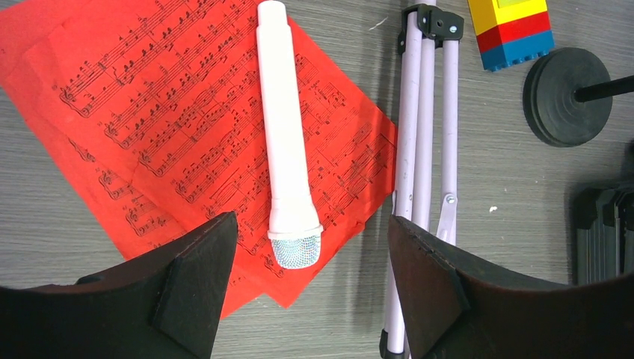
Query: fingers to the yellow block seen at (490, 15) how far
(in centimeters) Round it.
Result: 31 cm
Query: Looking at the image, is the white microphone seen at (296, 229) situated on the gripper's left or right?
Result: Left
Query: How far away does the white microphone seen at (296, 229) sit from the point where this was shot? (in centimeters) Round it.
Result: 27 cm
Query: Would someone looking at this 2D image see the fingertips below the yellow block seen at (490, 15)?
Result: Yes
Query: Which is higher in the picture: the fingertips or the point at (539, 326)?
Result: The fingertips
